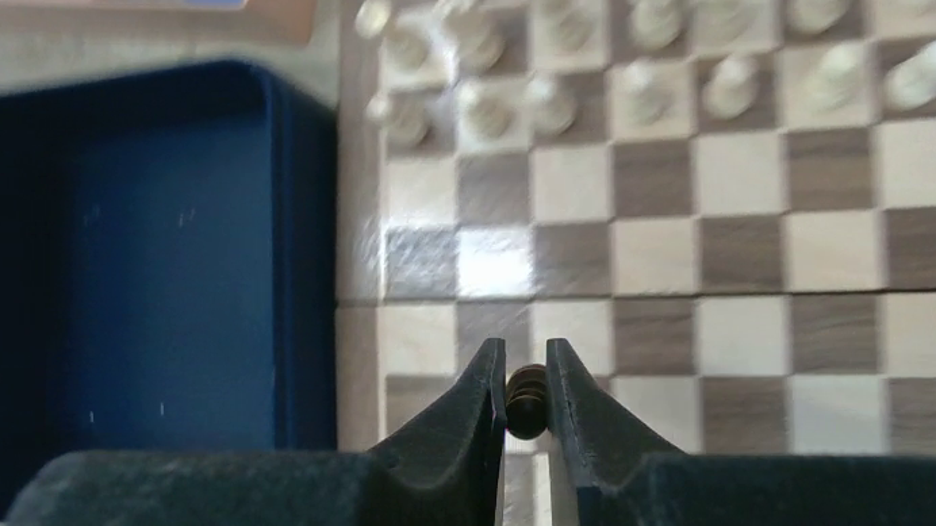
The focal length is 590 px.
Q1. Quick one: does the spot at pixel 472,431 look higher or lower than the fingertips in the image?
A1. Lower.

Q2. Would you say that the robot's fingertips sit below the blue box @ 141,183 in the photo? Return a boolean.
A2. True.

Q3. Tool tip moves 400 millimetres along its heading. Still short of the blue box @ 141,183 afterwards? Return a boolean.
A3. False

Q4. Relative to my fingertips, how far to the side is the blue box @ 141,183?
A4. Left: 7.8 inches.

